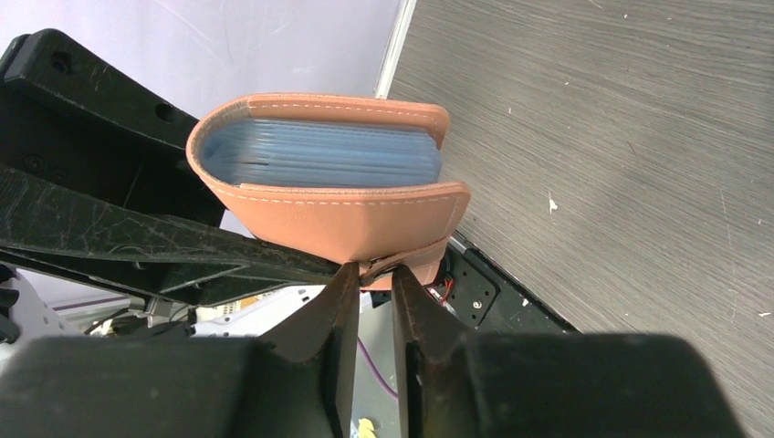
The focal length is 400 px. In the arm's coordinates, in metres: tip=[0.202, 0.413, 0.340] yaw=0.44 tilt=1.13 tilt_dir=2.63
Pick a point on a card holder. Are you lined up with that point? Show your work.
Card holder: pixel (382, 227)
Spot straight below the gripper: (657, 233)
Offset right in the image ≈ 0.031 m (measured in the arm's xy plane; from this camera angle, the point appears left of the landing spot)
Offset up in the image ≈ 0.019 m
Image right, in the arm's axes = (cos(yaw), sin(yaw)) = (cos(0.44), sin(0.44)) = (0.905, 0.426)
Image up, in the arm's axes = (-sin(yaw), cos(yaw)) = (-0.426, 0.905)
Move = offset right · image right + offset up · image up = 0.031 · (0.905, 0.426) + 0.019 · (-0.426, 0.905) = (0.020, 0.030) m
Goal = tip + move = (0.202, 0.413) + (0.020, 0.030) = (0.222, 0.443) m
Distance to move = √(0.020² + 0.030²) = 0.036 m
Lined up (within 0.02 m)? 0.036 ≥ 0.02, so no
